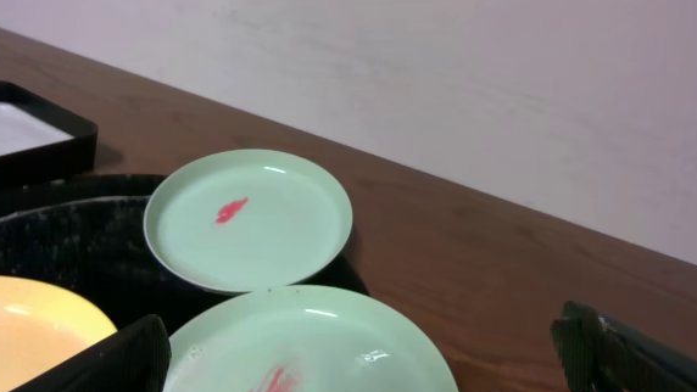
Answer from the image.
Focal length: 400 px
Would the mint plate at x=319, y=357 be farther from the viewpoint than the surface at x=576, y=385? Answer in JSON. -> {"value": true}
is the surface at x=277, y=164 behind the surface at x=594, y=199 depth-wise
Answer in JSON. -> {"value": false}
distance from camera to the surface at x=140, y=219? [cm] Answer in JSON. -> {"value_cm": 37.1}
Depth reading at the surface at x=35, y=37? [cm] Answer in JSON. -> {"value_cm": 73.9}
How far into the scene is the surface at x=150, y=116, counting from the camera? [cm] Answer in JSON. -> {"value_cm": 57.3}
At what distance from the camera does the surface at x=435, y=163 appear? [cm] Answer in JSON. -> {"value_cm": 62.2}
